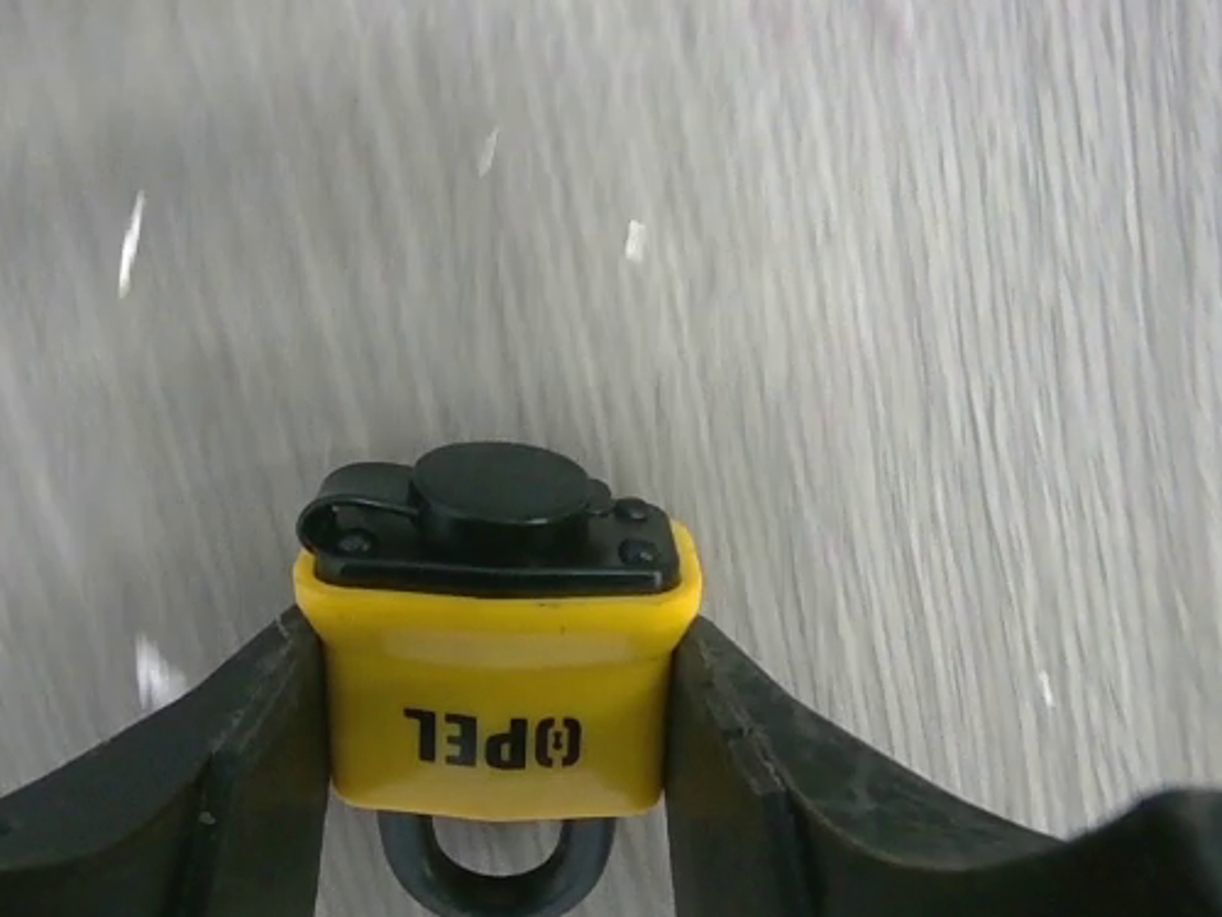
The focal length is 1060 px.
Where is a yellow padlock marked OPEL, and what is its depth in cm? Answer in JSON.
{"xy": [499, 588], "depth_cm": 12.3}
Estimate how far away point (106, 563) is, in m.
0.158
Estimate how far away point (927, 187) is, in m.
0.144
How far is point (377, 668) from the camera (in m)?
0.127
